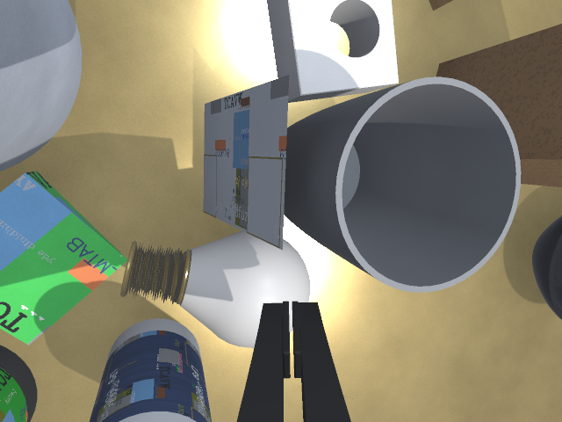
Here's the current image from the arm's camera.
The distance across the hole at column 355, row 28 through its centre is 2.6 cm.
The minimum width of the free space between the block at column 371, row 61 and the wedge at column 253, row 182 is 2.3 cm.
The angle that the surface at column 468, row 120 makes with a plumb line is 0 deg.
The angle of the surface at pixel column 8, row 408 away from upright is 0 deg.
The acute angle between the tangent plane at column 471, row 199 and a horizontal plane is 90 deg.
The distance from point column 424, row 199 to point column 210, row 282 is 10.0 cm.
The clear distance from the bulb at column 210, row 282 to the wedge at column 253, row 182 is 0.5 cm.
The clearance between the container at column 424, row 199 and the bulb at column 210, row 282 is 0.9 cm.
